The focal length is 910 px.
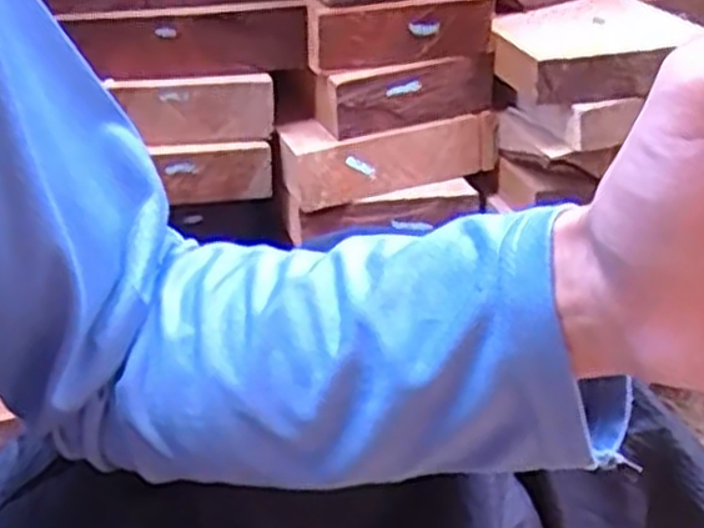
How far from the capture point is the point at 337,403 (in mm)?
316

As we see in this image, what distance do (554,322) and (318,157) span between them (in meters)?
0.339

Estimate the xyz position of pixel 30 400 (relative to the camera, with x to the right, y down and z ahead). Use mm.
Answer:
(-133, 56, 379)

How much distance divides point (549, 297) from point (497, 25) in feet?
1.307

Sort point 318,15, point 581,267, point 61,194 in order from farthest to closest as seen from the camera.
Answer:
point 318,15
point 61,194
point 581,267

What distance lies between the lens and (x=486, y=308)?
27.8 centimetres

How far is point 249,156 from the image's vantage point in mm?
606

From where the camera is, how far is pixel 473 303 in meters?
0.281

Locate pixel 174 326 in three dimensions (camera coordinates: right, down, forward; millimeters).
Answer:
(-68, 24, 349)

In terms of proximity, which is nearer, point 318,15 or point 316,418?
point 316,418

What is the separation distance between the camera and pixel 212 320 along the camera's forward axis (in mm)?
342

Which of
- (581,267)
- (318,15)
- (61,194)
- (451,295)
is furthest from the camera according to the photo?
(318,15)

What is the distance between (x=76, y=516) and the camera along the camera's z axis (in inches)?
15.86

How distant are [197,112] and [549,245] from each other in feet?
1.228

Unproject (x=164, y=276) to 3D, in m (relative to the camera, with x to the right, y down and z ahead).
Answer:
(-0.074, 0.005, 0.361)

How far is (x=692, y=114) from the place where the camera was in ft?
0.669

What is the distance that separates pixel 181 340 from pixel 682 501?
0.326 metres

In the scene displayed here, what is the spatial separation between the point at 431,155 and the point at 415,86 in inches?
1.98

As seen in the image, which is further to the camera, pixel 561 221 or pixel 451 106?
pixel 451 106

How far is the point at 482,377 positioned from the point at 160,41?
370mm

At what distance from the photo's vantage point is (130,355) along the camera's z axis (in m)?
0.353

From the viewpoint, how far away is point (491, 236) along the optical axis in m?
0.286

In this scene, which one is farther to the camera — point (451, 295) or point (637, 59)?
point (637, 59)
